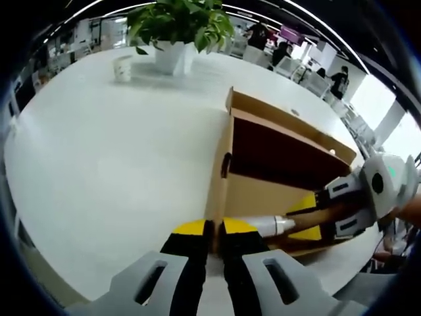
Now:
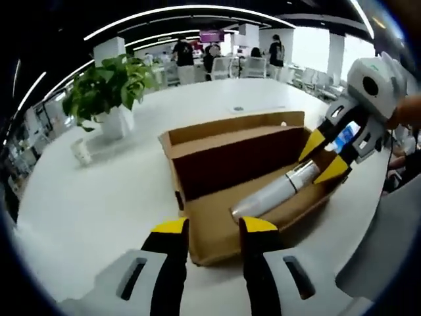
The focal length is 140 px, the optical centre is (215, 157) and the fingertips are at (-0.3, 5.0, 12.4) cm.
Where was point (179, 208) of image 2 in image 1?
[221, 174]
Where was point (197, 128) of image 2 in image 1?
[260, 104]
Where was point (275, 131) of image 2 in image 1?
[324, 151]
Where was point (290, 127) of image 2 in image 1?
[338, 157]
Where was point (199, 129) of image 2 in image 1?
[261, 106]
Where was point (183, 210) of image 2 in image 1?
[226, 178]
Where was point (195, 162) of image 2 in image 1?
[251, 132]
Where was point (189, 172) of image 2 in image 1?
[243, 138]
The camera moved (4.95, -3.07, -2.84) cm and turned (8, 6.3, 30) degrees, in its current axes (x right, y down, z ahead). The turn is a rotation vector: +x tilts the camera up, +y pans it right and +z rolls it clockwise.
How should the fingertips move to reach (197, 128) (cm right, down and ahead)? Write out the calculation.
Match in image 1: (260, 104)
Lens distortion: too large to triangulate
Depth by eye ≈ 35.6 cm
Right of the camera = (x − centre x) × depth ÷ focal length = (197 − 215) × 35.6 ÷ 140 = -4.6 cm
Down from the camera = (y − centre y) × depth ÷ focal length = (128 − 157) × 35.6 ÷ 140 = -7.4 cm
From the fingertips = (right, down, depth) − fingertips = (-4.6, -7.4, 35.6) − (-0.3, 5.0, 12.4) = (-4.3, -12.4, 23.2) cm
Between the fingers? no
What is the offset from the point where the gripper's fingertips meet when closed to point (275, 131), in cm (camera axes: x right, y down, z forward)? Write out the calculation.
Match in image 1: (324, 151)
Lens distortion: too large to triangulate
Depth by eye ≈ 25.0 cm
Right of the camera ≈ 11.7 cm
Down from the camera ≈ -4.9 cm
From the fingertips = (right, down, depth) − fingertips = (11.7, -4.9, 25.0) − (-0.3, 5.0, 12.4) = (12.0, -9.9, 12.6) cm
Between the fingers? no
